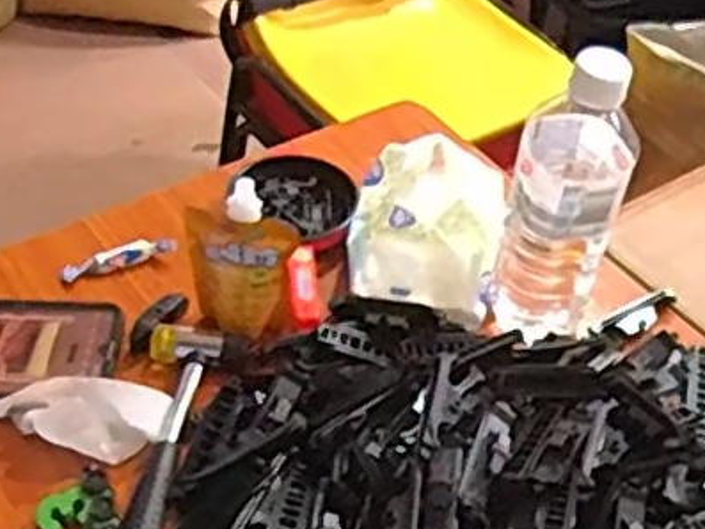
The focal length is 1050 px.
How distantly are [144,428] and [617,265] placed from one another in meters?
0.361

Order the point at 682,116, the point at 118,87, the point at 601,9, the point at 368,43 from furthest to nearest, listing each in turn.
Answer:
the point at 118,87
the point at 601,9
the point at 368,43
the point at 682,116

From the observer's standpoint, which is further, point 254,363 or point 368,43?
point 368,43

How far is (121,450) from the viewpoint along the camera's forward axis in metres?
0.623

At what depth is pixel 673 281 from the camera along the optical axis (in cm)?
76.2

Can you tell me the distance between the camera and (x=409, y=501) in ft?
1.852

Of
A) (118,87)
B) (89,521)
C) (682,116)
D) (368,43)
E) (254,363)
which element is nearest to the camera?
(89,521)

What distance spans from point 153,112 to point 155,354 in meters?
1.393

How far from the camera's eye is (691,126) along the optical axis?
1206 millimetres

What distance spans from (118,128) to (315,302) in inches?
53.04

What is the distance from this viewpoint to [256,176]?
796 millimetres

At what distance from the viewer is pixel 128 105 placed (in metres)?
2.009

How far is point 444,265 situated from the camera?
0.711 m

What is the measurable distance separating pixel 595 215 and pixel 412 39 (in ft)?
2.940

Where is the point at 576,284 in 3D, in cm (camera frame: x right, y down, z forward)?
(14.8, 1.4, 68.9)

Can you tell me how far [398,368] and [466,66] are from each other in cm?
93.8

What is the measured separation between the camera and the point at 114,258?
74.4 cm

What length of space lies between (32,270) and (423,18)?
86.2 cm

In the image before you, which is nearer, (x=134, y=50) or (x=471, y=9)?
(x=471, y=9)

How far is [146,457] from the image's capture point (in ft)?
2.056

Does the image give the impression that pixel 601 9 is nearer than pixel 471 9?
No

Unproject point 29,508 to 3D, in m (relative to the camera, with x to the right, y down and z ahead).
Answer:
(-0.181, 0.137, 0.597)

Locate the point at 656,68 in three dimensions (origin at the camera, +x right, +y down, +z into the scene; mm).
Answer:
(356, -230, 1214)
